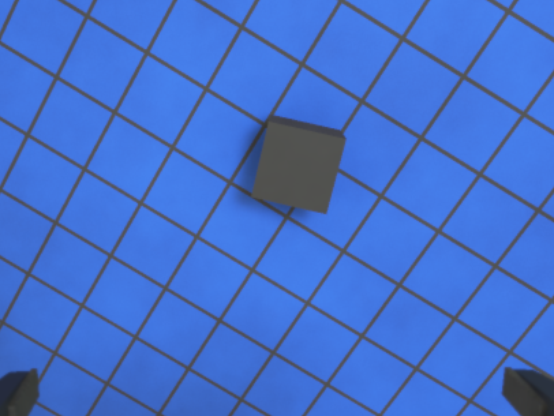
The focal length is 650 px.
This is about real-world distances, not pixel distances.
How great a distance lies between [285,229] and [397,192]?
5.8 cm

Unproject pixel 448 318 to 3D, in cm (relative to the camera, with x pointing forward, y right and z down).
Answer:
(33.9, 8.7, 5.7)

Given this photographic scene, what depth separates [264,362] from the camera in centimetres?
34.7

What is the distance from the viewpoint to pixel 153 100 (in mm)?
317

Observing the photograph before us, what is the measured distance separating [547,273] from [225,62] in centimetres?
18.9

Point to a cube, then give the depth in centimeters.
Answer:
(299, 164), 28.8 centimeters

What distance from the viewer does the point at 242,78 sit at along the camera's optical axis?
31.4 cm

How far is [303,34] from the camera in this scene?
30.8 cm

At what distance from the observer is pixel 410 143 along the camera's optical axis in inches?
12.56

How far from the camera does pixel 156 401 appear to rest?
1.164ft

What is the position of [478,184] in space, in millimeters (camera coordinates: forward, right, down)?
(323, 97, -11)

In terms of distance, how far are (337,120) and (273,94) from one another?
3.3cm

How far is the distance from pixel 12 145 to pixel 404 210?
0.658 ft

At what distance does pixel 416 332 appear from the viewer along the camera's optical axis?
0.341m

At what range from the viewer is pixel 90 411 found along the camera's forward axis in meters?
0.357
